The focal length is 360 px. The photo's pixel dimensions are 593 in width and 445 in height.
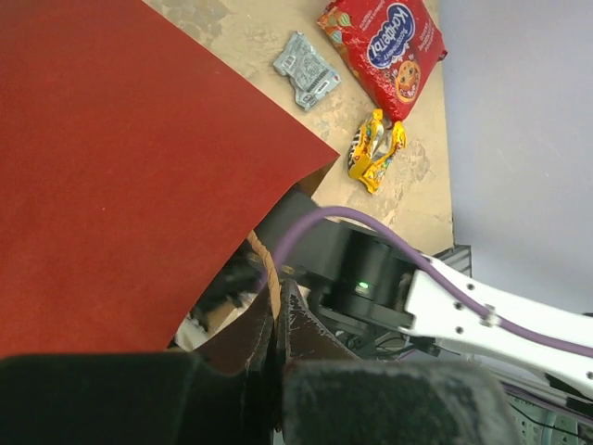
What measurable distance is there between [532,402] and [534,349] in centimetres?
63.1

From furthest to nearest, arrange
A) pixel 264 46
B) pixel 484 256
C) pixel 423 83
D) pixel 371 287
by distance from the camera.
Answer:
pixel 484 256 > pixel 423 83 > pixel 264 46 > pixel 371 287

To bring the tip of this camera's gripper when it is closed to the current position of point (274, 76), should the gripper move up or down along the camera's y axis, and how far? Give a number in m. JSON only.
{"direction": "up", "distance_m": 0.234}

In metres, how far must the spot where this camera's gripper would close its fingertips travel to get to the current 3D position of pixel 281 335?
0.060

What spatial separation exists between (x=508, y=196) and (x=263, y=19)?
1.928ft

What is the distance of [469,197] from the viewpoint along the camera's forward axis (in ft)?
2.648

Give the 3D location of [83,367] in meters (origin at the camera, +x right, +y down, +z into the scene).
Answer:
(-0.020, 0.013, 0.032)

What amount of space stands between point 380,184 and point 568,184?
34.9 centimetres

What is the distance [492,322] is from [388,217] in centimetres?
41.6

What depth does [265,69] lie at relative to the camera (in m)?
0.495

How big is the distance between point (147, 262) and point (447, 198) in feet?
2.401

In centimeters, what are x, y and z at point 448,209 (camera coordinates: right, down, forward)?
(32.7, -3.7, 79.5)

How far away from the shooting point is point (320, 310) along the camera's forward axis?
0.279 meters

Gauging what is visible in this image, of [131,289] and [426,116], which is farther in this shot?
[426,116]

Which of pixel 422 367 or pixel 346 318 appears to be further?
pixel 346 318

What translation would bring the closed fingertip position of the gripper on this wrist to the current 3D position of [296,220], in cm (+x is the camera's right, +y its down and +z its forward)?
(0.5, -2.8, 7.1)

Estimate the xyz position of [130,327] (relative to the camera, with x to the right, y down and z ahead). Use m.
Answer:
(-0.080, 0.047, 0.167)

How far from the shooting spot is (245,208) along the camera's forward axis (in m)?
0.196

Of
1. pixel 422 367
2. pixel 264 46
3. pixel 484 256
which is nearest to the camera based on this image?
pixel 422 367

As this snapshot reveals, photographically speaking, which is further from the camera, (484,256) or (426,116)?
(484,256)

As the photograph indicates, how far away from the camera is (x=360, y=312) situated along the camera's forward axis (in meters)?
0.276

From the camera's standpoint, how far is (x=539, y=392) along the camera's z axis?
72.9 cm

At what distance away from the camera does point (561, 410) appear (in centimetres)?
69.9

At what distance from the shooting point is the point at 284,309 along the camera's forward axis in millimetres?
108

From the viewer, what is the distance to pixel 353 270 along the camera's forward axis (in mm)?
283

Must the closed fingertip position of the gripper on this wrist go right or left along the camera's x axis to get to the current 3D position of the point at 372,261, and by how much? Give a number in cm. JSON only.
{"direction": "right", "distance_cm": 6.5}

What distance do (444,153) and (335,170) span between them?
12.53 inches
